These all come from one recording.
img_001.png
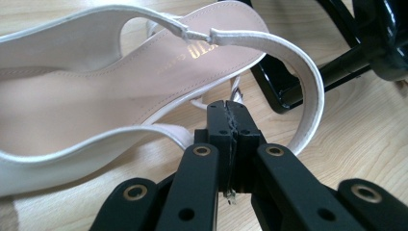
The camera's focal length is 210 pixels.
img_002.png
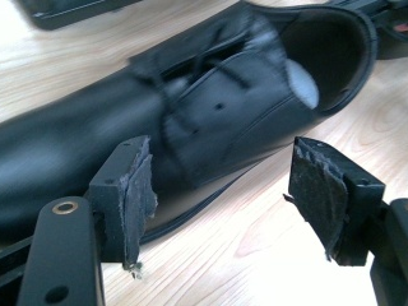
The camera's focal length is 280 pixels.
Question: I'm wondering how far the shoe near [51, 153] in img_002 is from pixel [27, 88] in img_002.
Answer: Approximately 10.5 centimeters

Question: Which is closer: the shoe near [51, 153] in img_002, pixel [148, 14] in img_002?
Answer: The shoe near [51, 153] in img_002

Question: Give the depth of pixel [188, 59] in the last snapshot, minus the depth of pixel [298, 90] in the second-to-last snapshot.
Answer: -4.9 centimeters

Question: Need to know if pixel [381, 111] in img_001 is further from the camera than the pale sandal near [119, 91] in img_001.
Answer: Yes

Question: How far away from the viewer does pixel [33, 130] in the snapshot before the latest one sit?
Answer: Approximately 11.0 centimeters

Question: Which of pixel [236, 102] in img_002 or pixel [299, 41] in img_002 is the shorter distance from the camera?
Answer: Pixel [236, 102] in img_002

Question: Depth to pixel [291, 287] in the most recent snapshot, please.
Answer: Approximately 20.7 centimeters

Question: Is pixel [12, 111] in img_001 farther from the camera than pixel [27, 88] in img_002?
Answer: No

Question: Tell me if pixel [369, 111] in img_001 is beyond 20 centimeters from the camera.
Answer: Yes

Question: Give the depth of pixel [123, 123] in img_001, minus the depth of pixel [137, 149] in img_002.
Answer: 4.3 centimeters

